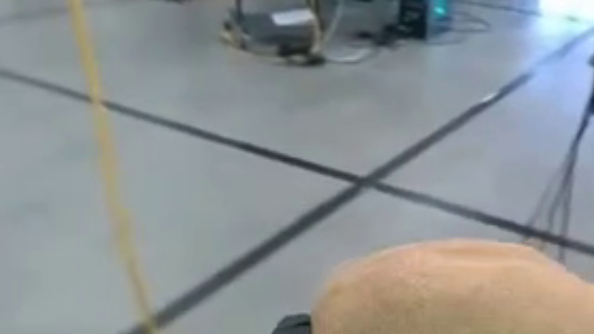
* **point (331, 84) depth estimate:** 4.01 meters
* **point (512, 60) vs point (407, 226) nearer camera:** point (407, 226)
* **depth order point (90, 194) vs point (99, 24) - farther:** point (99, 24)
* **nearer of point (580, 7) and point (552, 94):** point (552, 94)
